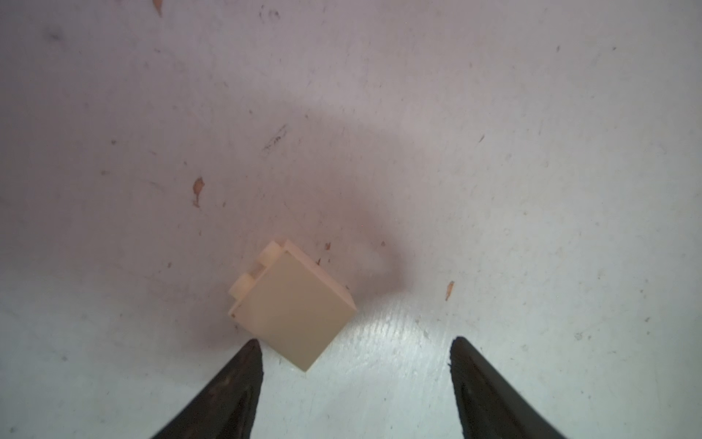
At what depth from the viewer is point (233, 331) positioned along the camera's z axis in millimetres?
105

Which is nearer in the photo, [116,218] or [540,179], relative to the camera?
[116,218]

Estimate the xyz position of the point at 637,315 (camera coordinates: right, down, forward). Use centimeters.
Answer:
(17.7, 5.8, 15.2)

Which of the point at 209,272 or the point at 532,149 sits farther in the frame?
the point at 532,149

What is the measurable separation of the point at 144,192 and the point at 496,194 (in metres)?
0.15

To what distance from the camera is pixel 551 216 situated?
0.13m

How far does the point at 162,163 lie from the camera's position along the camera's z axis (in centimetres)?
9.3

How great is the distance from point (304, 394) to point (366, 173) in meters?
0.10

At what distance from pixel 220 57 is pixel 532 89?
0.457ft

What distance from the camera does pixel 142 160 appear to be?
3.60 inches

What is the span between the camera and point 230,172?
9.8 cm

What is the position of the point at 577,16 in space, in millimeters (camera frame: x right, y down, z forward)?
(110, -91, 119)

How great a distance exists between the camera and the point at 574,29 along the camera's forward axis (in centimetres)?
12.0

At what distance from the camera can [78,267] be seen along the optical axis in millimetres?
91

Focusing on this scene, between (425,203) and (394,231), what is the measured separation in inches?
0.76

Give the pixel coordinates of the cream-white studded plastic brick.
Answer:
[293,307]

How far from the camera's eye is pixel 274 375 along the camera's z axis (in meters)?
0.11

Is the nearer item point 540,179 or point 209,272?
point 209,272
